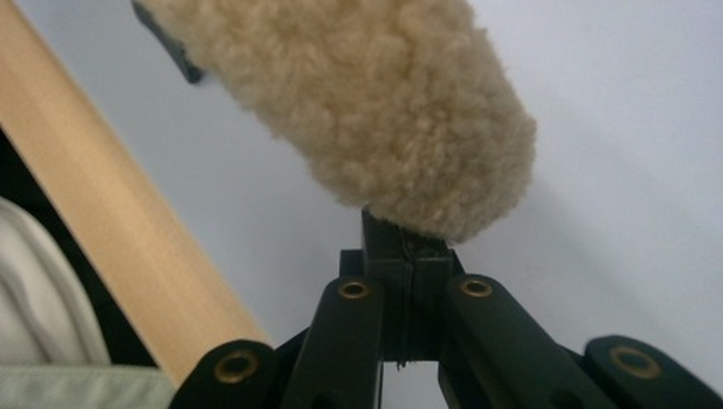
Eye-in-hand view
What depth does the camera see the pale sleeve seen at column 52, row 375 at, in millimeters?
175mm
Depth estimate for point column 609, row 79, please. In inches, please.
6.2in
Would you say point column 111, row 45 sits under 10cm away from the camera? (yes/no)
no
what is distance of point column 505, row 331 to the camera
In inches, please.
2.4in
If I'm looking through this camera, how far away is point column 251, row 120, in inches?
6.5in
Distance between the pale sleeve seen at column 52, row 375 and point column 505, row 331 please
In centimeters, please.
21.4cm
